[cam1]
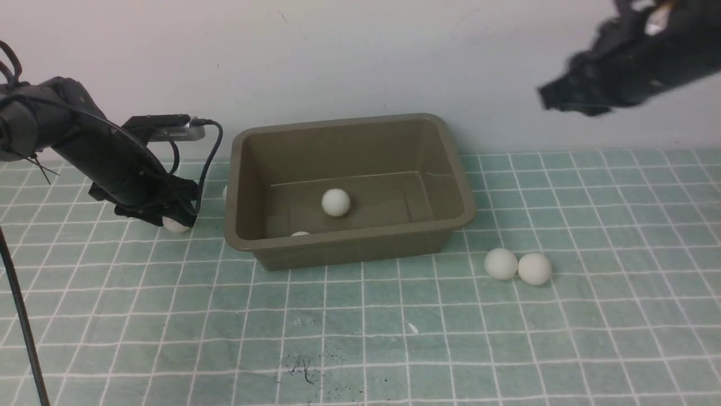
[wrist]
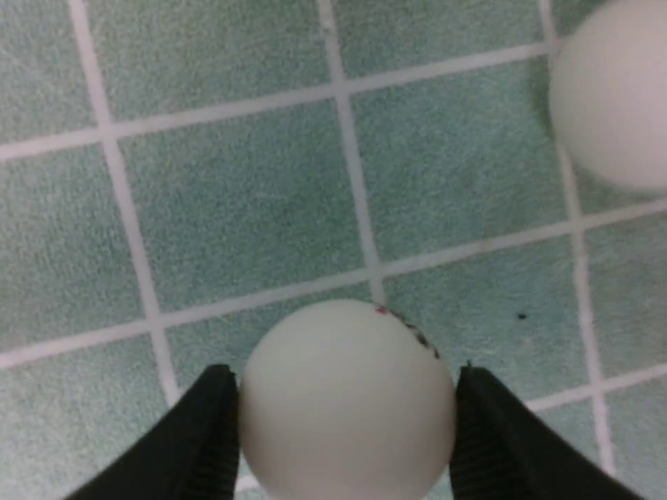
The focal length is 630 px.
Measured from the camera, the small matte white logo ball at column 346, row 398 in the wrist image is 4 inches away.
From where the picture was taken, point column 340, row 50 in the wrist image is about 5 inches away.
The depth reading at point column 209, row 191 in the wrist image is 5 inches.
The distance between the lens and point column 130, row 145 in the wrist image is 5 inches.
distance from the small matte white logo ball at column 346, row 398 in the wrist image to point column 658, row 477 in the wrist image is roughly 4 inches
